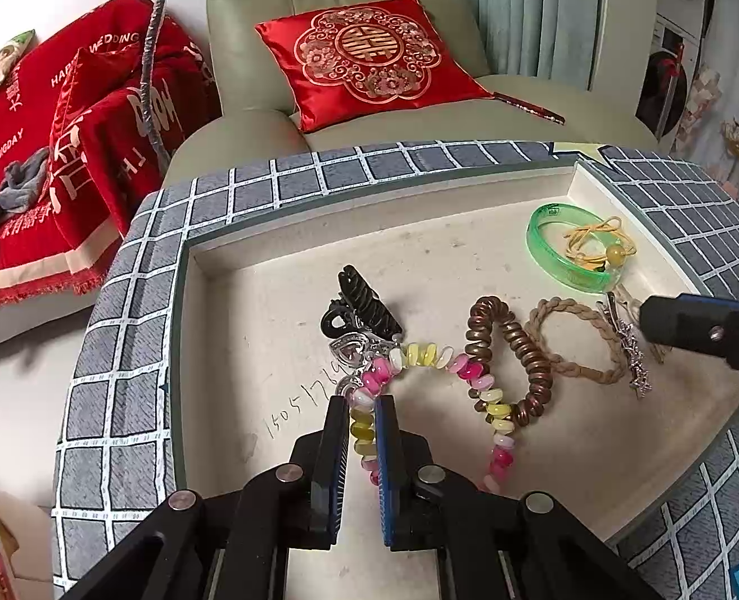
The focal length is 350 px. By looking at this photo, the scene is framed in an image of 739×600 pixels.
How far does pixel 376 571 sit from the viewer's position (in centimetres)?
10.3

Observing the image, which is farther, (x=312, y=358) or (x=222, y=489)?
(x=312, y=358)

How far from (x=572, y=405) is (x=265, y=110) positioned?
767mm

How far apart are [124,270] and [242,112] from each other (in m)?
0.534

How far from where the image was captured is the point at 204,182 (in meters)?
0.288

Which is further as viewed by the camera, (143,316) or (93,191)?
(93,191)

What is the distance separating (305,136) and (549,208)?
53.4 cm

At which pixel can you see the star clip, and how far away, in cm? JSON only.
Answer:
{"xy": [636, 360], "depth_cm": 14.3}

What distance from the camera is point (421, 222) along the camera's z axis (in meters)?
0.224

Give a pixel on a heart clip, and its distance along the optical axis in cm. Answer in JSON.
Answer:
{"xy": [349, 352], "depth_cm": 15.7}

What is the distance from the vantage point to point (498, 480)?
0.391 feet

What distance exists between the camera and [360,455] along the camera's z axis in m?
0.129

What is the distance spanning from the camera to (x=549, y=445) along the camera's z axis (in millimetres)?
129

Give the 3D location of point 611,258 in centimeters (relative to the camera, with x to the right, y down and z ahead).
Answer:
(14.3, -2.6, 16.8)

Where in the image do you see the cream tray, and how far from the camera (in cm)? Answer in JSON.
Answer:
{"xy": [225, 327], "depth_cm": 17.9}

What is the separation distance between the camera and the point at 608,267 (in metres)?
0.174

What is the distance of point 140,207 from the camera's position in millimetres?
281

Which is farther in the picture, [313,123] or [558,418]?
[313,123]

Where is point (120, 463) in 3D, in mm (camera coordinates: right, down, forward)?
(-132, 85, 133)

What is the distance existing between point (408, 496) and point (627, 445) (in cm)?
12.8
